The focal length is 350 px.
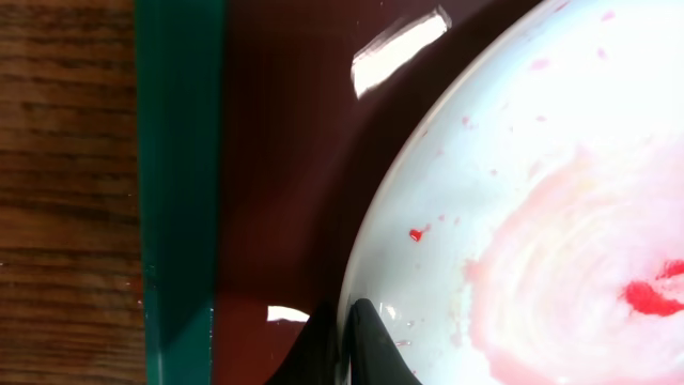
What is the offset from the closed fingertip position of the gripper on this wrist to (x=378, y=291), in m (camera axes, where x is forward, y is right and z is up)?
(0.007, 0.011, 0.005)

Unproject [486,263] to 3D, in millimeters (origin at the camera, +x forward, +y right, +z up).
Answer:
(105, 43, -21)

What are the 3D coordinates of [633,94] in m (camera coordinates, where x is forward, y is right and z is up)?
(0.094, 0.079, 0.027)

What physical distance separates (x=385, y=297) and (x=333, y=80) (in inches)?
2.47

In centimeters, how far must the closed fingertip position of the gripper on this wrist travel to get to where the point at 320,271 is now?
1.3

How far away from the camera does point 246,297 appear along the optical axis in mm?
98

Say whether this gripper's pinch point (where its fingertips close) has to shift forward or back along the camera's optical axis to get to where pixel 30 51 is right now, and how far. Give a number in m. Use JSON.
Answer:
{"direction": "back", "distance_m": 0.019}

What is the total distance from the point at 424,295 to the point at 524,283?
3.3 centimetres

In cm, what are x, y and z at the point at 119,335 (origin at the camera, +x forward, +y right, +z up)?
(10.0, -6.5, -4.1)

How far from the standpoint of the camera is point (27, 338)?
9.7cm

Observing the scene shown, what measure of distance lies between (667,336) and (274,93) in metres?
0.152

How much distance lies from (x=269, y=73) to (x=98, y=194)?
0.053 meters

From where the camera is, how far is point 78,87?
0.079m

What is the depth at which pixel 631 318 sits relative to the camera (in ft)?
0.382

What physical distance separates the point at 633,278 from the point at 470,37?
0.095m

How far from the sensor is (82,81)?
0.258 ft

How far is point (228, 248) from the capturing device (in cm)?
9.3

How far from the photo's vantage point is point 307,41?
0.080 m

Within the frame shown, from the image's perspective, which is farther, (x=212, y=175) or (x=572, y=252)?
(x=572, y=252)

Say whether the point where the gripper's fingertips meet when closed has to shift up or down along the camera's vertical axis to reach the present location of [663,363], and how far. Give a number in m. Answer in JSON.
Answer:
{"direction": "down", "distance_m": 0.025}

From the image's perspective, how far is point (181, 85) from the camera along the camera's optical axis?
79mm

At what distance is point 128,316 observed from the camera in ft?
0.322
